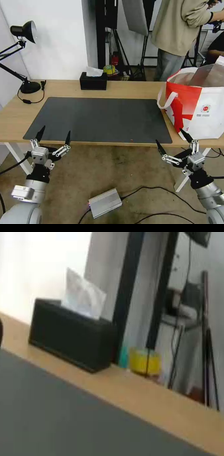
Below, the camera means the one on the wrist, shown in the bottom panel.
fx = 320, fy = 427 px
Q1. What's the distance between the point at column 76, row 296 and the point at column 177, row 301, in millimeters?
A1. 1704 millimeters

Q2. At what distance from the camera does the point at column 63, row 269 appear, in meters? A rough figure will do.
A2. 1.01 meters

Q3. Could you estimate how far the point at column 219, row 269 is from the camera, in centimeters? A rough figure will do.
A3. 294 centimeters

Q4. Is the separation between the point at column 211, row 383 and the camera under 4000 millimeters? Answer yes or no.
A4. Yes

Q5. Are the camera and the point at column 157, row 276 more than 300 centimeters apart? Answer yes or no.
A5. No

